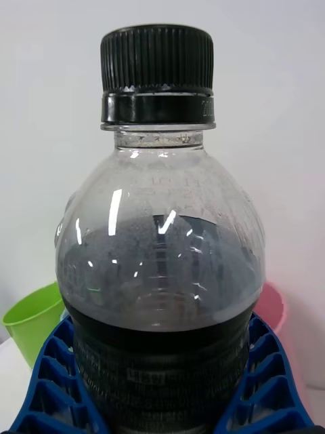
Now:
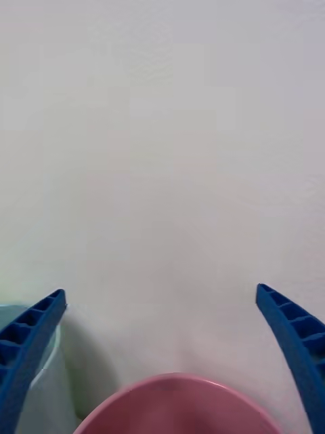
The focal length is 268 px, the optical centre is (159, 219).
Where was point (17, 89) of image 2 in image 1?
[100, 154]
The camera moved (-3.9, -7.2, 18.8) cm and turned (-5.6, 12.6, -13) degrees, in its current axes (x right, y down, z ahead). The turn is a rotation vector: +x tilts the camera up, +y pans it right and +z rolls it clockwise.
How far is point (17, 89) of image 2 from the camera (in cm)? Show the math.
In image 1: (100, 154)
Lens distortion: small
Without the rotation = (100, 154) rotated by (5.6, -12.6, 13) degrees = (53, 100)
Shift in x = 53 - 17 = 36 px
Pixels from centre = 53 - 159 = -106 px
Depth = (focal length * move right - pixels from centre * move ahead) / shift = (268 * (-3.9) - (-106) * 18.8) / 36 = (-1045.2 - (-1992.8)) / 36 = 947.6 / 36 = 26.3 cm
